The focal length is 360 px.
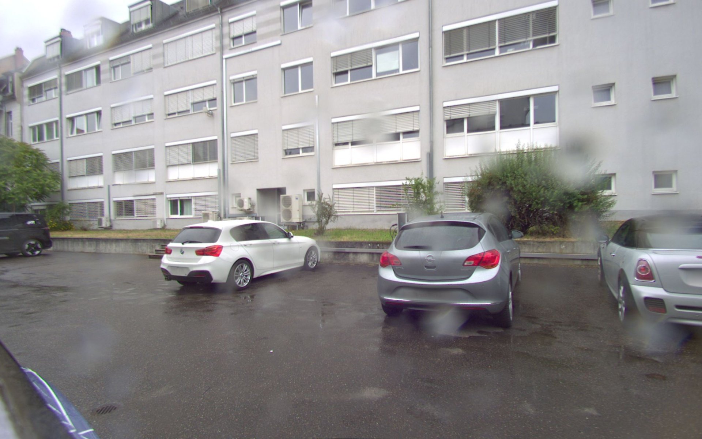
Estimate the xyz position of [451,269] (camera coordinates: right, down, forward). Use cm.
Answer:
(130, 61, 446)

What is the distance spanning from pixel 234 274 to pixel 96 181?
24.1m

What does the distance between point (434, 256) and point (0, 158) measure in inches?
1315

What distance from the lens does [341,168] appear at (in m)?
17.2

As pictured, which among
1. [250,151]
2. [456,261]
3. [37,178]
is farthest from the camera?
[37,178]

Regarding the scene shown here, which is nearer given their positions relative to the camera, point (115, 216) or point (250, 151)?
point (250, 151)

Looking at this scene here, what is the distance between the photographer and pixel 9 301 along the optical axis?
6966mm

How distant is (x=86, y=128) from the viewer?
26.1 metres

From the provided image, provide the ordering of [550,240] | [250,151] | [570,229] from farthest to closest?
[250,151]
[570,229]
[550,240]

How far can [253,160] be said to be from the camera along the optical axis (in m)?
19.6

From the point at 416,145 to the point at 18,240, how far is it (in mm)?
17301

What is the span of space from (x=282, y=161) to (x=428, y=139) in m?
7.45

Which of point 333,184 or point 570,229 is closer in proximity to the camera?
point 570,229

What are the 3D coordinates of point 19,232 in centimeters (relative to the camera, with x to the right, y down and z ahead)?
(-1377, 58, 1541)

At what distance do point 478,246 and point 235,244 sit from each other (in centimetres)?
488

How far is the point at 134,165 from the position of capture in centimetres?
2381

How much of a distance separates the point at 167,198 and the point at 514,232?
2118 cm

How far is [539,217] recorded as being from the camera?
9511mm

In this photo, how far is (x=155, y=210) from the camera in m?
22.7

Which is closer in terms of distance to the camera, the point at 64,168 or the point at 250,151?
the point at 250,151

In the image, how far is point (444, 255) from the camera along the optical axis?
14.7 ft

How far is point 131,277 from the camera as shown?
973 centimetres

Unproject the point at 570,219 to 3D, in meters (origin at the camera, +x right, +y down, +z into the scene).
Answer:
(5.71, 0.02, 9.27)
